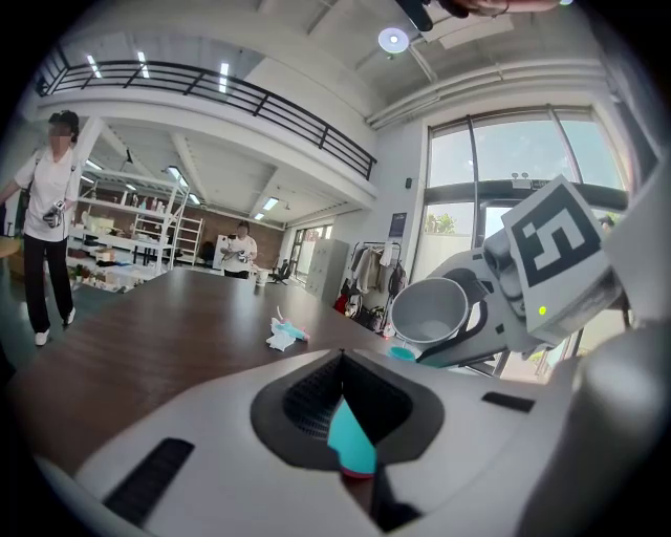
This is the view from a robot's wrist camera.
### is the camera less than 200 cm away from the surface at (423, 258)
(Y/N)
N

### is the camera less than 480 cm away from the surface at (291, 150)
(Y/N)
Y

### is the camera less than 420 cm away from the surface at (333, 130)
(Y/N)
Y

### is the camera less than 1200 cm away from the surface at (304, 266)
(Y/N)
Y

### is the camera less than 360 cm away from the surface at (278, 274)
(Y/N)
N

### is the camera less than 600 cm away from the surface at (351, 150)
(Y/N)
Y

